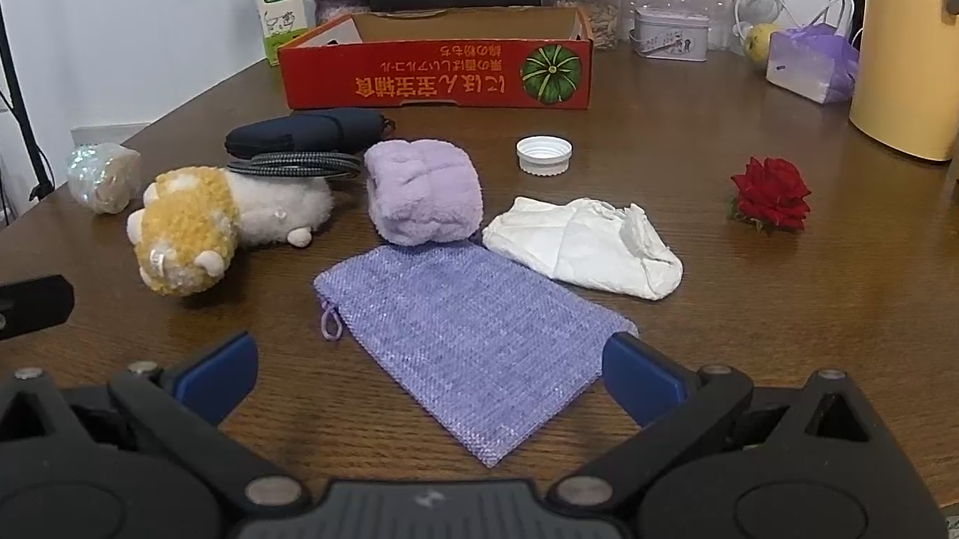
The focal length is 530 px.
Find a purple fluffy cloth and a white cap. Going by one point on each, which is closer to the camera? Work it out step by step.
Purple fluffy cloth: pixel (427, 189), depth ≈ 27.6 cm
White cap: pixel (544, 154), depth ≈ 37.6 cm
Compare the depths: 27.6 < 37.6
Answer: purple fluffy cloth
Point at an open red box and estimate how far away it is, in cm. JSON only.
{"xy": [438, 72], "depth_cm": 50.9}
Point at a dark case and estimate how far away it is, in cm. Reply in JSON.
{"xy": [302, 132], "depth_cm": 38.4}
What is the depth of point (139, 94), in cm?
109.5
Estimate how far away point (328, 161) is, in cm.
31.2
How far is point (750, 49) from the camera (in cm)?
60.8
